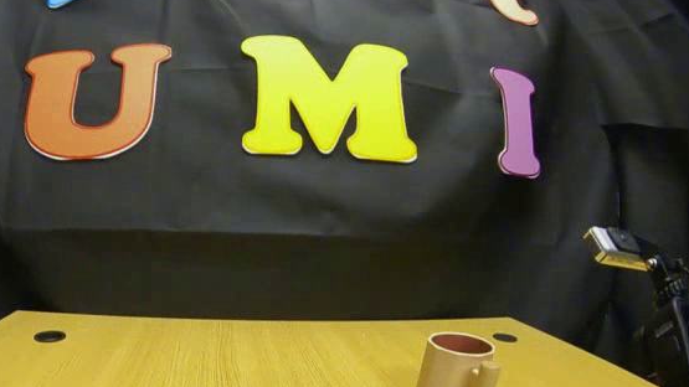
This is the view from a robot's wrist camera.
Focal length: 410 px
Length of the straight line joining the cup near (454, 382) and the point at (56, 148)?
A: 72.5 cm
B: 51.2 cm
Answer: A
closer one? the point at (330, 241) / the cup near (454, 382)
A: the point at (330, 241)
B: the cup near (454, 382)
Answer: B
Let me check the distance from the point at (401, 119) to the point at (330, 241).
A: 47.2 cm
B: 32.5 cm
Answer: B
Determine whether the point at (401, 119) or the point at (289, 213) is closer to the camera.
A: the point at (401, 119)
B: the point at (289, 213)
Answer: B
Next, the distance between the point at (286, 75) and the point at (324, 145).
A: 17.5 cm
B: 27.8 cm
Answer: A
